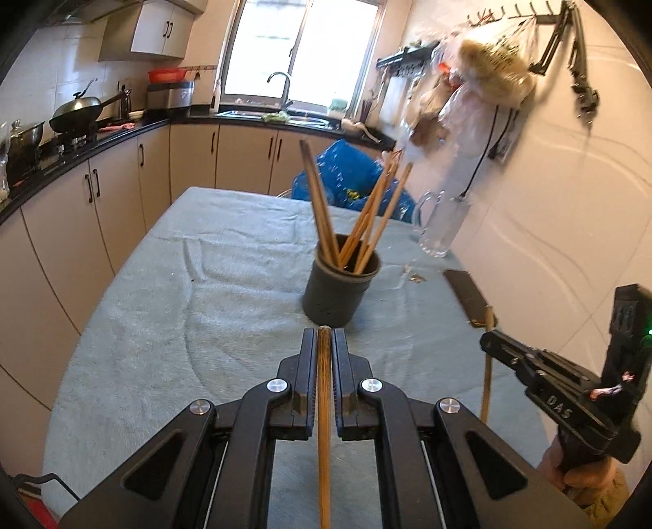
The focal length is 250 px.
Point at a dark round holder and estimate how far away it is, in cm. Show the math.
Location: (333, 292)
Edges: (310, 275), (365, 290)
Apparent size = √((365 - 310)² + (290 - 275)²) = 57 px
True size ≈ 7.0 cm
Distance from the camera = focal length · true size / apparent size = 250 · 7.0 / 57 = 30.7 cm
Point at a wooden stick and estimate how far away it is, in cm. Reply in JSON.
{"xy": [324, 386], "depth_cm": 11.5}
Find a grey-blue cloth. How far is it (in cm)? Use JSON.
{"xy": [202, 315], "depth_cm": 29.3}
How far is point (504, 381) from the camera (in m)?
0.315
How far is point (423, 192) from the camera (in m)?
1.019
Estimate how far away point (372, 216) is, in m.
0.314
